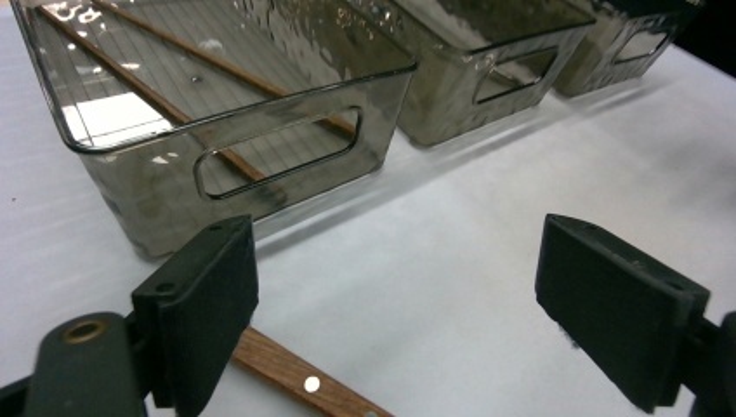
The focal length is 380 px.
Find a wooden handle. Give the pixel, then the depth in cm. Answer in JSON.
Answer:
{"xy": [299, 383], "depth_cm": 15.1}

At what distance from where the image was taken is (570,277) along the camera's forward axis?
0.084m

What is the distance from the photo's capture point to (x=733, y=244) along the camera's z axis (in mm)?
271

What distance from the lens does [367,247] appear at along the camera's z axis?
0.209 m

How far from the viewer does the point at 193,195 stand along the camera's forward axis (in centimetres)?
16.1

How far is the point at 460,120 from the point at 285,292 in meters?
0.169

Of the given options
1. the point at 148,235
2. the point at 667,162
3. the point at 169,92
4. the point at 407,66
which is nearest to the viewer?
the point at 148,235

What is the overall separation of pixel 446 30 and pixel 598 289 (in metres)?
0.374

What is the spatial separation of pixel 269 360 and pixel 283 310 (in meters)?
0.028

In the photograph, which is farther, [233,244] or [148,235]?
[148,235]

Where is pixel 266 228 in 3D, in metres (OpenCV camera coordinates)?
(-0.055, 0.011, 0.204)

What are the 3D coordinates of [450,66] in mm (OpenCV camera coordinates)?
(47, -81, 215)

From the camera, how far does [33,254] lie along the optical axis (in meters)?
0.172

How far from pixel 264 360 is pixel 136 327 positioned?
0.101 meters

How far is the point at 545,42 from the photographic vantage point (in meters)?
0.254

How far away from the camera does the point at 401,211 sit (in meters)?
0.230

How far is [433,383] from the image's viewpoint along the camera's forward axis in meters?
0.170

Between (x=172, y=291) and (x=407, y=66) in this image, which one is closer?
(x=172, y=291)
